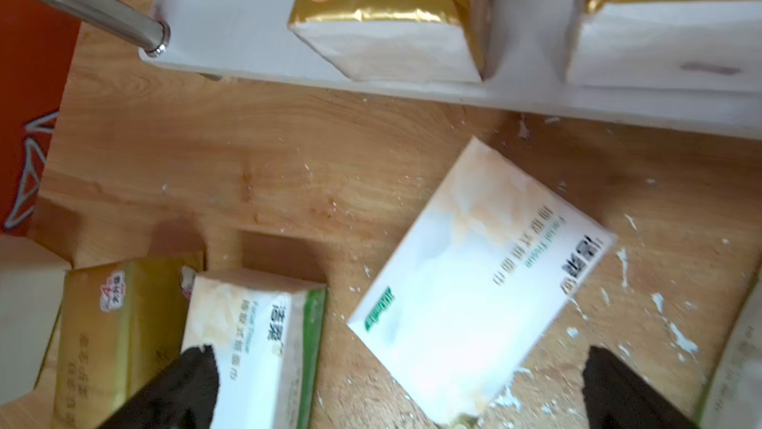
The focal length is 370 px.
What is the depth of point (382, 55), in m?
0.193
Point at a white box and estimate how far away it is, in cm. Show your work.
Location: (498, 252)
Endpoints: (403, 387), (545, 187)
Span in the image = √((545 − 403)² + (387 − 187)²) = 245 px
True span ≈ 13.2 cm
Depth = focal length × true span ÷ span in the image = 370 × 13.2 ÷ 245 = 19.9 cm
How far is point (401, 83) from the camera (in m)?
0.229
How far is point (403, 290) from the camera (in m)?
0.220
